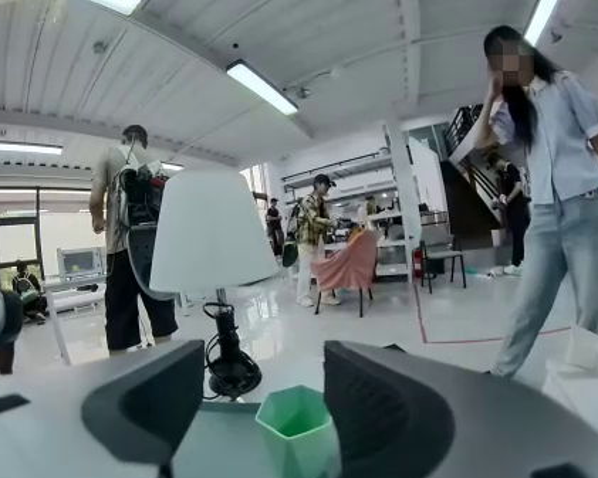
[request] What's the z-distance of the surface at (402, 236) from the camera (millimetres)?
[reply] 3214 millimetres
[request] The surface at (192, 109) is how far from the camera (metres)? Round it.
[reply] 2.56 metres
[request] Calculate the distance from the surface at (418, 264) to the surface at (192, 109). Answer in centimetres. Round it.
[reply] 413 centimetres
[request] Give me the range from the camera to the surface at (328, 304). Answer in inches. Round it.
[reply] 105 inches
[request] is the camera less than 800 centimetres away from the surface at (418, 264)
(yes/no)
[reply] yes
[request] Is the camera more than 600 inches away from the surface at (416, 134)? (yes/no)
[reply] no
